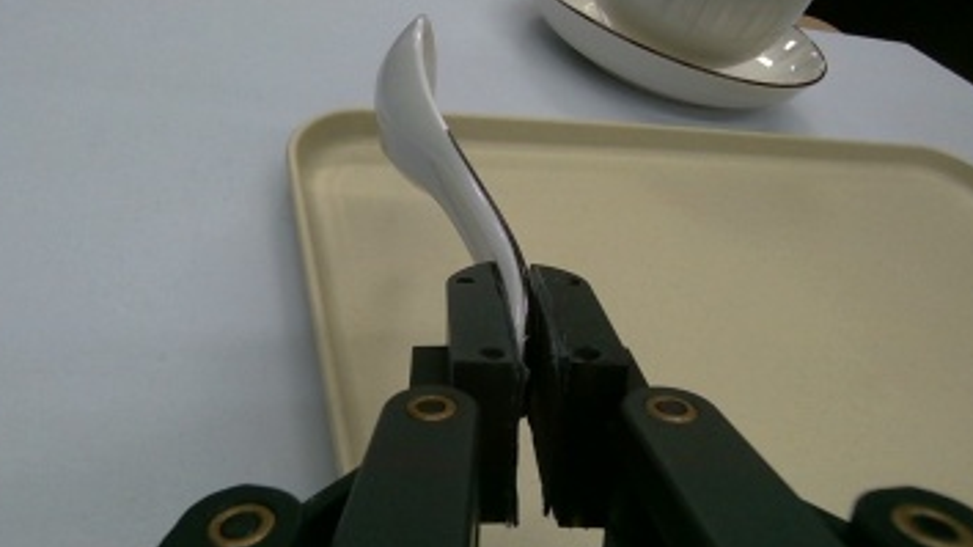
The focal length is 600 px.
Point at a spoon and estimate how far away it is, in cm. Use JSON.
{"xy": [419, 141], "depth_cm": 14.2}
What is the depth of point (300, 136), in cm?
19.9
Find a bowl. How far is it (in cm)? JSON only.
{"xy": [710, 20], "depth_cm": 27.9}
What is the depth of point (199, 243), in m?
0.178
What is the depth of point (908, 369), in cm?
21.3
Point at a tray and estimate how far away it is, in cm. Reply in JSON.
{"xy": [806, 268], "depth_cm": 24.1}
